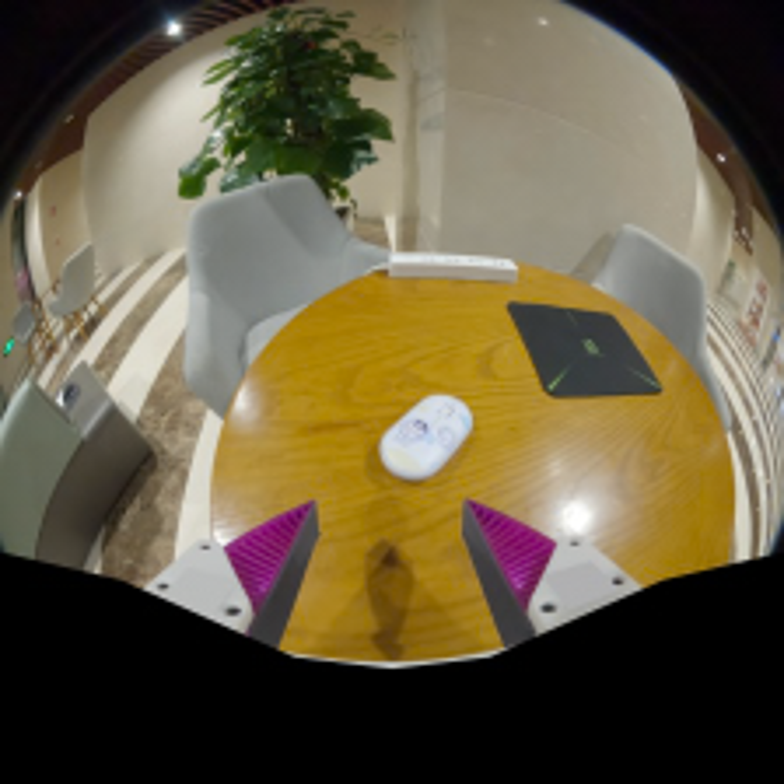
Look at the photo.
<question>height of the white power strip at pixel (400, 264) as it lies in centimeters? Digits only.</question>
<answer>3.0</answer>
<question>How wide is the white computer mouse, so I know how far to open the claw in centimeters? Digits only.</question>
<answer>5.5</answer>
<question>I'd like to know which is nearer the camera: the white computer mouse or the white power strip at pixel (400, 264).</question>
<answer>white computer mouse</answer>
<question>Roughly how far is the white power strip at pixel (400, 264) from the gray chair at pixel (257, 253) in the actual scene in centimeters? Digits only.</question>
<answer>63.2</answer>
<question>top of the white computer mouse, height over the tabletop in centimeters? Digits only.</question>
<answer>2.5</answer>
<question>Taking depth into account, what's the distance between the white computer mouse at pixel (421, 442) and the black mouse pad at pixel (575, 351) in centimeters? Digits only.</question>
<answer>28.9</answer>
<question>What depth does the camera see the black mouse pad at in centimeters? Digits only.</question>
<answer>38.8</answer>
